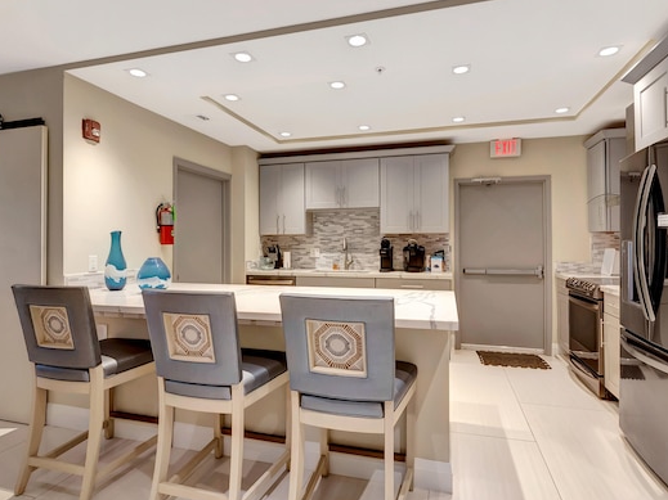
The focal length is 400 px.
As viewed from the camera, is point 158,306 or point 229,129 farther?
point 229,129

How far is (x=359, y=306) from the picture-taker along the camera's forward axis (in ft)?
4.84

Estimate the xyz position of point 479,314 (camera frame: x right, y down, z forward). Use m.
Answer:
(1.73, 0.76, 4.78)

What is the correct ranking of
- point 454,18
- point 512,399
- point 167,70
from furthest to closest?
point 512,399 → point 167,70 → point 454,18

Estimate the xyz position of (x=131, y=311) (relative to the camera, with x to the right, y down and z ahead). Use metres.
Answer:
(-1.05, 0.32, 2.10)

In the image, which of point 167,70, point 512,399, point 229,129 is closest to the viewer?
point 167,70

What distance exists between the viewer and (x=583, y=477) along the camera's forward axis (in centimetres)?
214

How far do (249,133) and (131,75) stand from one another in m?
1.58

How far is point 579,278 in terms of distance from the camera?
3623 mm

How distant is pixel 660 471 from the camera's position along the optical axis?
2058 mm

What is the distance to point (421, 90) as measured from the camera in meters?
3.09

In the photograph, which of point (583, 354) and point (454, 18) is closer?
point (454, 18)

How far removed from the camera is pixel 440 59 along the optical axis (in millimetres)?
2520

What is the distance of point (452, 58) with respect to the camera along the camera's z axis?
2.50 meters

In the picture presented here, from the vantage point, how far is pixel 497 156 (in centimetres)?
452

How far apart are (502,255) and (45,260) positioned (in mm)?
4415

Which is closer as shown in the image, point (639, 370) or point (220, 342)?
point (220, 342)

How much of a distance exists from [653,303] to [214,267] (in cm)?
390

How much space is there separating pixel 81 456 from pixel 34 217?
155 centimetres

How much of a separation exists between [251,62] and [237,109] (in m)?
1.09

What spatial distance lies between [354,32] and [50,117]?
2099 millimetres

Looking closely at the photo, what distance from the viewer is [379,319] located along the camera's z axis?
1471mm

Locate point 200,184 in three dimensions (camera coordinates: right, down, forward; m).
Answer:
(-1.44, -0.71, 4.31)
